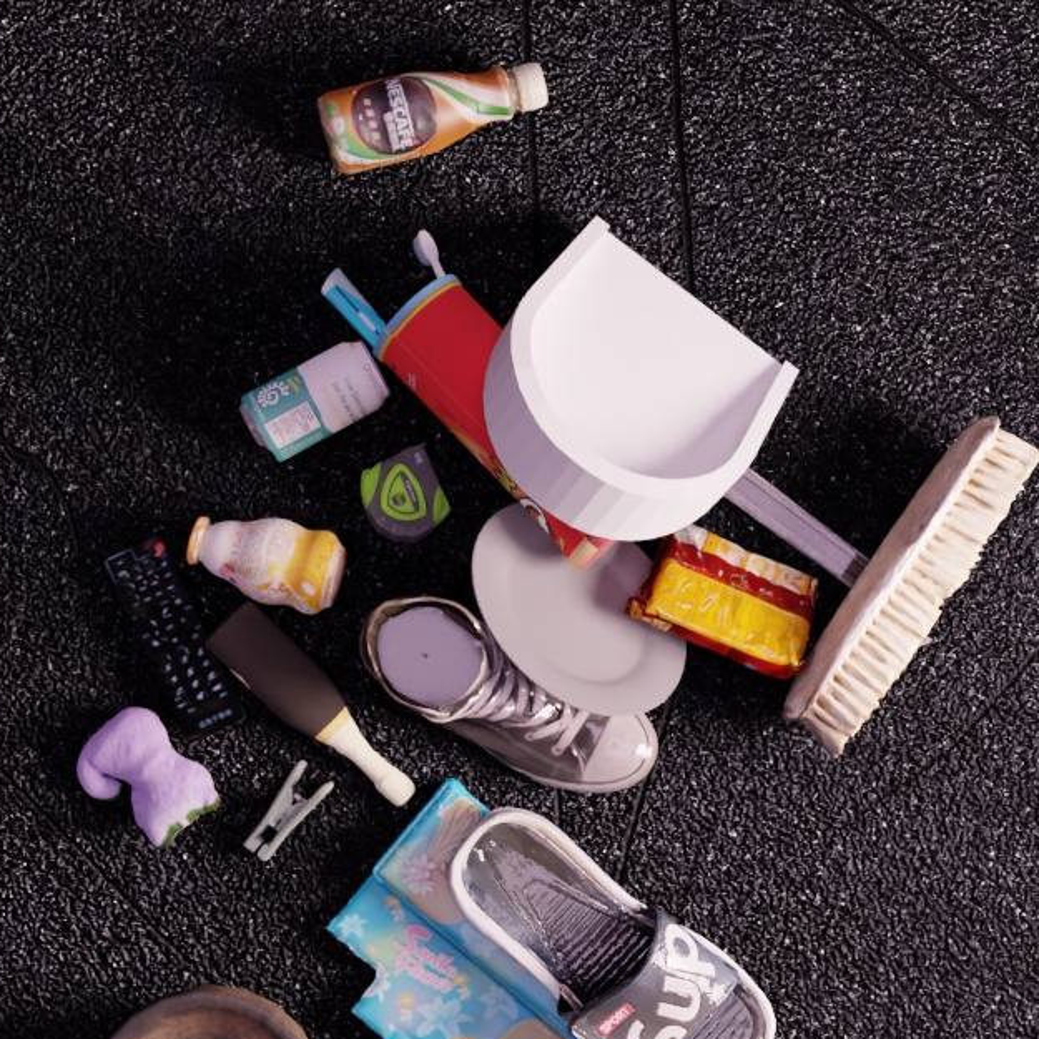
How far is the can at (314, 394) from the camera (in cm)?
111.5
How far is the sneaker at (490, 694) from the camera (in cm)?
108.0
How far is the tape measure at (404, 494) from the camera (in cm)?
112.5
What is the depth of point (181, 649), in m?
1.107
